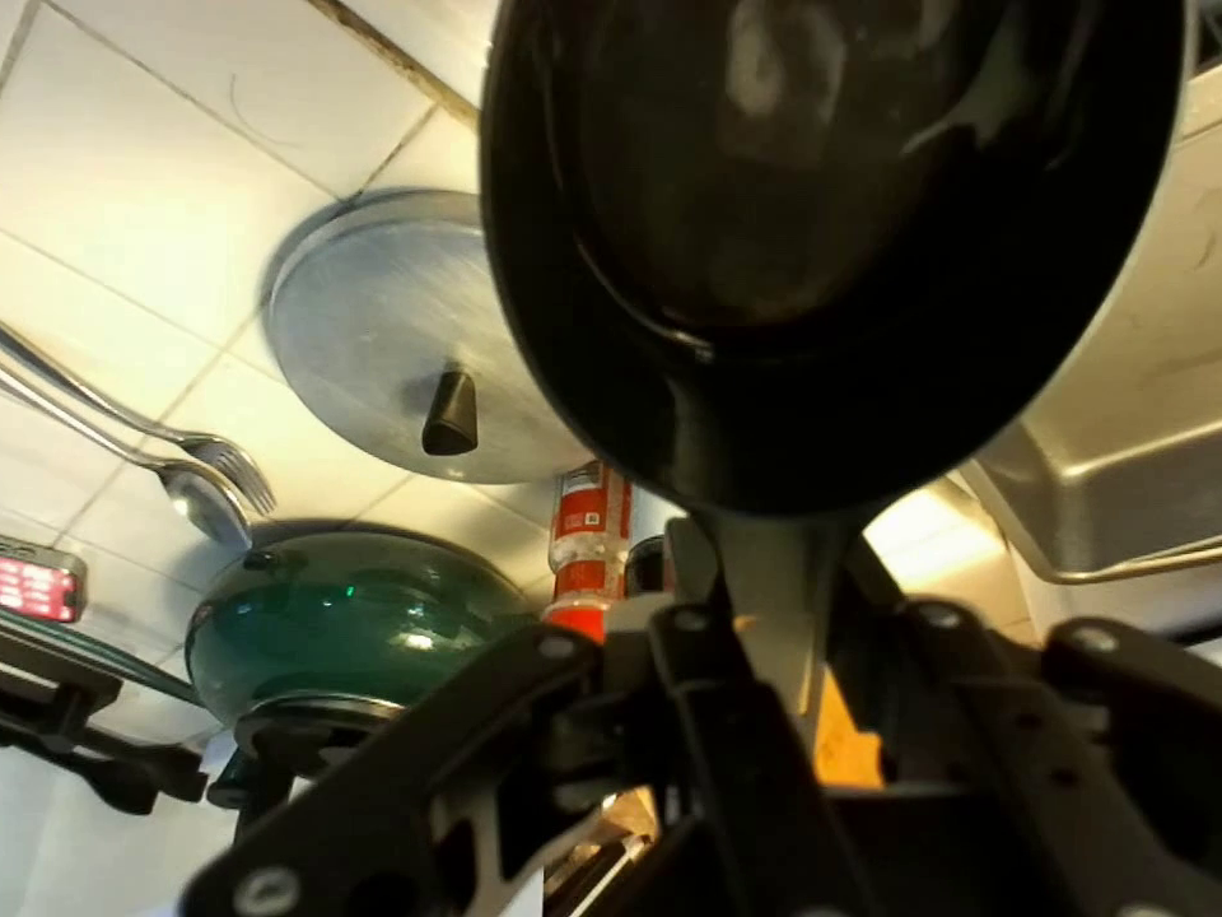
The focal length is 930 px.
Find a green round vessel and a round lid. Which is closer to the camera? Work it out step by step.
Green round vessel: pixel (341, 622), depth ≈ 50.4 cm
Round lid: pixel (386, 329), depth ≈ 37.3 cm
Depths: 37.3 < 50.4
Closer: round lid
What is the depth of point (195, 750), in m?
0.877
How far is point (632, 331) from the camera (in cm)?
16.4
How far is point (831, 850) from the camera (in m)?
0.077
